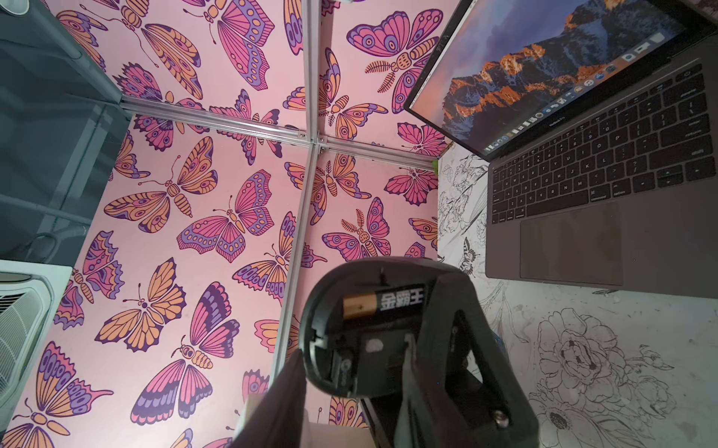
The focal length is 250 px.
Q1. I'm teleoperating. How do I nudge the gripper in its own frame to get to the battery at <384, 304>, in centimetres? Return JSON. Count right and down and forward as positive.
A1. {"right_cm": 1.4, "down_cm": -0.6, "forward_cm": 2.3}

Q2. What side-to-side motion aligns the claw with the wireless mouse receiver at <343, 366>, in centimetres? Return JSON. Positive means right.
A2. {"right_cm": -0.5}

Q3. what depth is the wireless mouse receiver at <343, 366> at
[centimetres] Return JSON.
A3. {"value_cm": 10.6}

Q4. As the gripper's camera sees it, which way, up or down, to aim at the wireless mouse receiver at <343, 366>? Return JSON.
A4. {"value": "down"}

